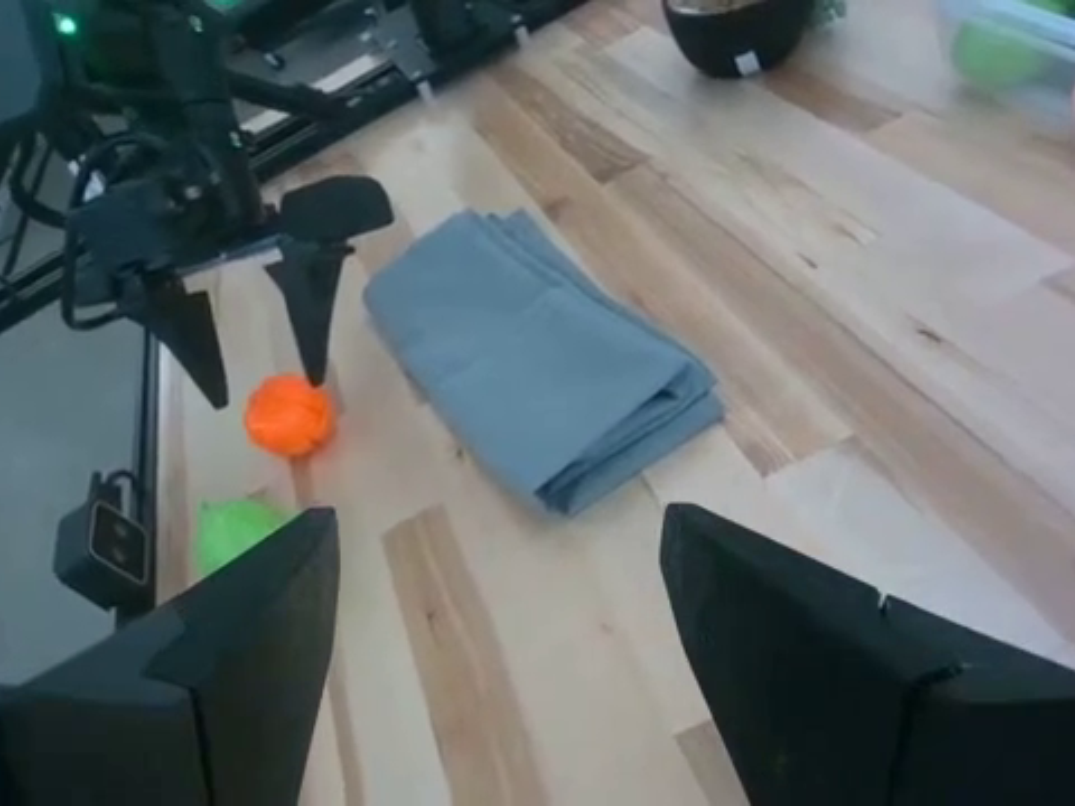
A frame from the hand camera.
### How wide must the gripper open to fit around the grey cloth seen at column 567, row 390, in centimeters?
~11.4cm

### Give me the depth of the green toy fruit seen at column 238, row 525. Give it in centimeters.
~37.5cm

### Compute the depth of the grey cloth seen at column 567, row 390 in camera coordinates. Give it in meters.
~0.363m

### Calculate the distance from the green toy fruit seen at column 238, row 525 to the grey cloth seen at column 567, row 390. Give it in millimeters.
~181mm

